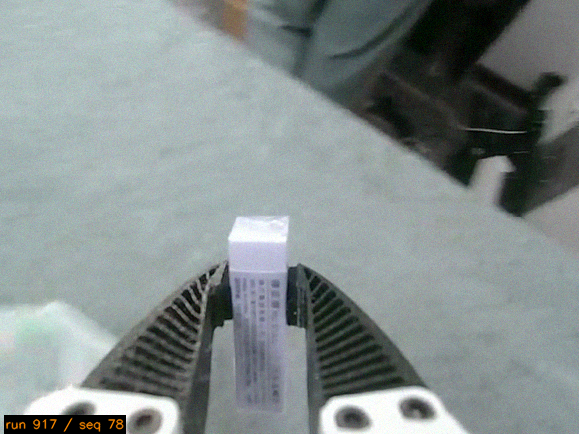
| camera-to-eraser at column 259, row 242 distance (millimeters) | 126 |
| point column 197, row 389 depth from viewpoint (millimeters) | 90 |
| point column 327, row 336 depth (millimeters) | 102 |
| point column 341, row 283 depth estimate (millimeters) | 396 |
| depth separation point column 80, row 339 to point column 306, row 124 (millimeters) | 130 |
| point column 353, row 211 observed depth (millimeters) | 431 |
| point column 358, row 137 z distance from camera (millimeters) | 469 |
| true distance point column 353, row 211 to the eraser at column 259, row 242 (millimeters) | 316 |
